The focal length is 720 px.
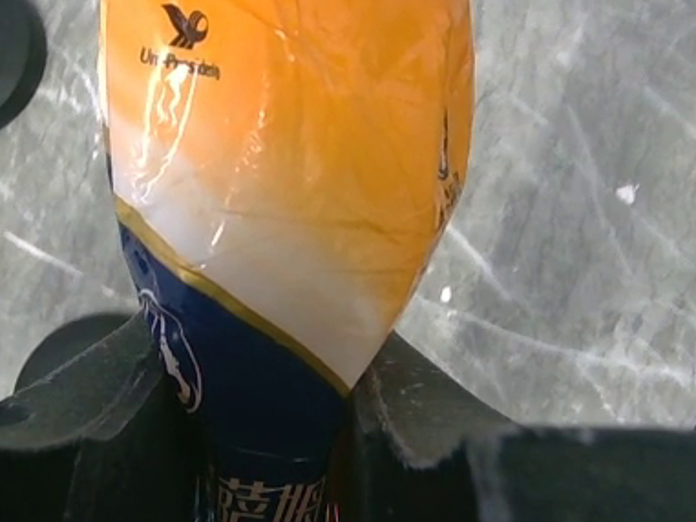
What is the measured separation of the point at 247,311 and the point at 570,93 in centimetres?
34.4

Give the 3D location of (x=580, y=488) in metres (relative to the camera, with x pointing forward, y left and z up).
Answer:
(0.033, -0.010, -0.010)

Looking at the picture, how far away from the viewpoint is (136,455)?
0.08 metres

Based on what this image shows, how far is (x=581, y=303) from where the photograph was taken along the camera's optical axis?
374mm

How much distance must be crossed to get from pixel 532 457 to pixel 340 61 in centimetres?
5.2

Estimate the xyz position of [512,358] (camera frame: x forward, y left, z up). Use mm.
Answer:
(377, -84, -49)

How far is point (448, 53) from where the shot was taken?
0.08m

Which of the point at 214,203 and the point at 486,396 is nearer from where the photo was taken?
the point at 214,203

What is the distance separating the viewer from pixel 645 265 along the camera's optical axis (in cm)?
37.1

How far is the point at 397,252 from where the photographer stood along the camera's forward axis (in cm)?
8.3

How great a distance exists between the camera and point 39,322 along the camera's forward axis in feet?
1.39

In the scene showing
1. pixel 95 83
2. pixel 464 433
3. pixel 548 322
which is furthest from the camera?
pixel 95 83

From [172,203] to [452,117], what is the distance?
0.04 m

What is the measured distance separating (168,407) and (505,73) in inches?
13.29

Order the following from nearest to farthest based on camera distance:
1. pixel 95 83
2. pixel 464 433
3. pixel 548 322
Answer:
pixel 464 433
pixel 548 322
pixel 95 83

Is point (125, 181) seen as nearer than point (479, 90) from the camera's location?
Yes

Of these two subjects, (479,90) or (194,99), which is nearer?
(194,99)

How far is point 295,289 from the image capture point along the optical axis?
0.266 feet

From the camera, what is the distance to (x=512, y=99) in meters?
0.39

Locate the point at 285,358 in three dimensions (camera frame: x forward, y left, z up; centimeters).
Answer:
(8.5, 0.7, -1.1)

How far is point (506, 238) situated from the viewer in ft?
1.26

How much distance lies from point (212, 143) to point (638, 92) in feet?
1.16

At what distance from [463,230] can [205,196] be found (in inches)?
12.55
